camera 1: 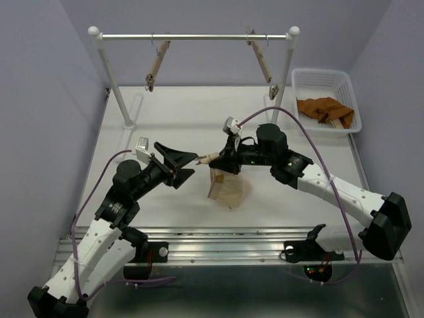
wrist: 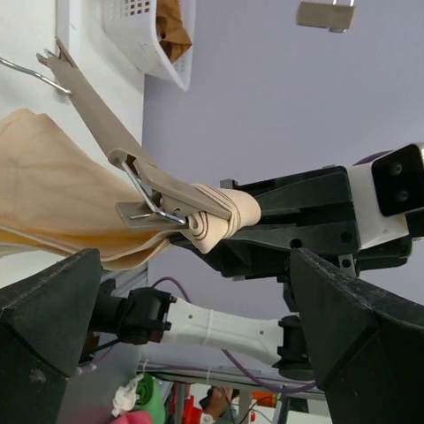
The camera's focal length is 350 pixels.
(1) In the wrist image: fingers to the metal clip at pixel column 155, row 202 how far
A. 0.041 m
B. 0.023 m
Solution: A.
